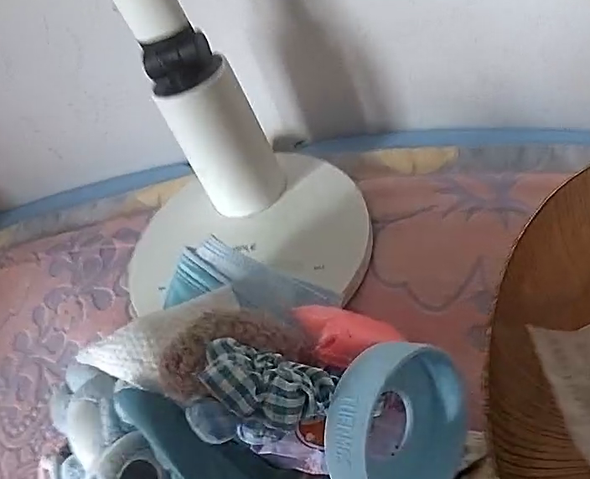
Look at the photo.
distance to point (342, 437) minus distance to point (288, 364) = -0.035 metres
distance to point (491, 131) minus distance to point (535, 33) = 0.061 metres
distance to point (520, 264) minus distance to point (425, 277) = -0.078 metres
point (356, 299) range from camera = 0.281 metres
